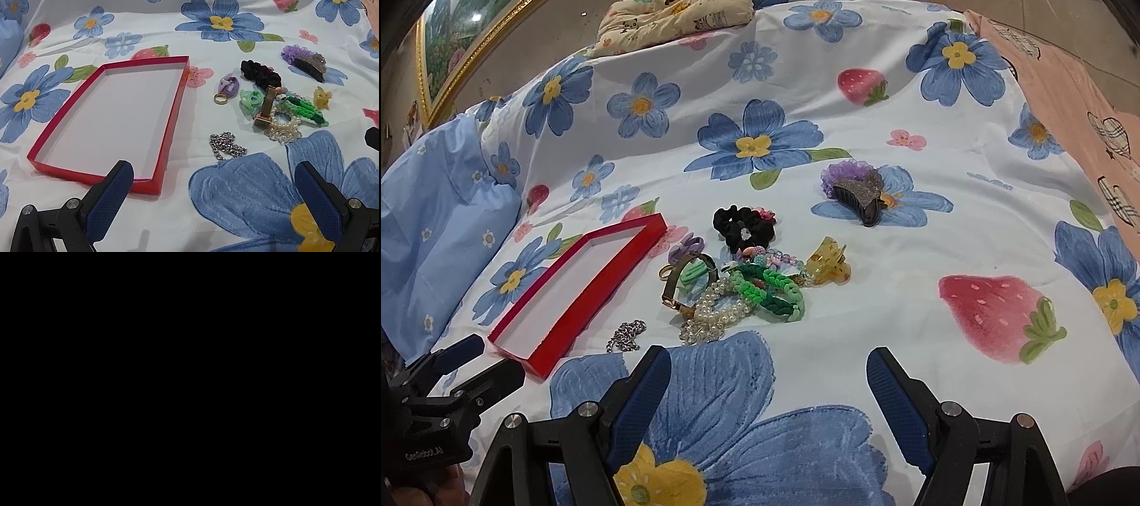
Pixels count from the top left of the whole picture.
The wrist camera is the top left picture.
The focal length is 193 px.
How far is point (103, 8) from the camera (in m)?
0.497
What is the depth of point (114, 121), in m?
0.274
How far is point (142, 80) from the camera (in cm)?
36.7
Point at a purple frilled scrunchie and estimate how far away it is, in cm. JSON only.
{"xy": [291, 51], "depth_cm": 44.4}
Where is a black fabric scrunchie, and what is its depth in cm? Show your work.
Pixel: (259, 72)
Edge pixels: (241, 61), (277, 87)
Size in pixels = √((277 - 241)² + (87 - 61)²) = 44 px
True size ≈ 8.6 cm
Distance from the camera = focal length · true size / size in pixels = 193 · 8.6 / 44 = 37.7 cm
